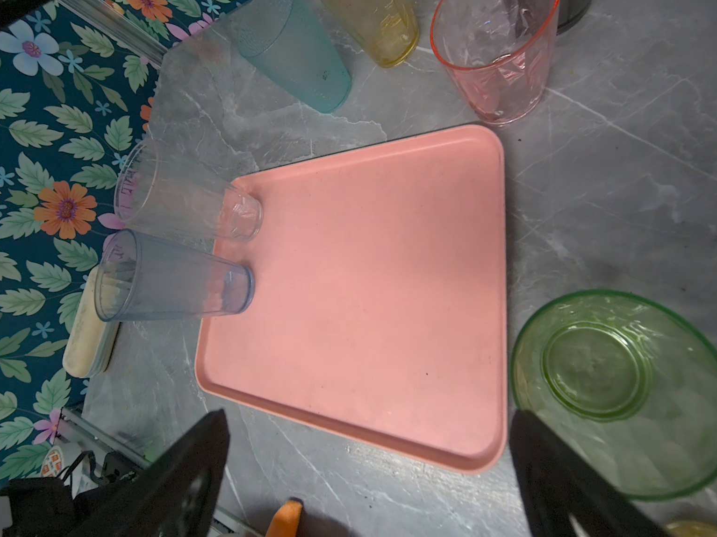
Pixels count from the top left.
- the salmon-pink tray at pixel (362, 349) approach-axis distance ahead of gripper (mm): 173
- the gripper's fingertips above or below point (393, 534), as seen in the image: above
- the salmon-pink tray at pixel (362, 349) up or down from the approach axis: down
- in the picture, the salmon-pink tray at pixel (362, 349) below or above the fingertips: above
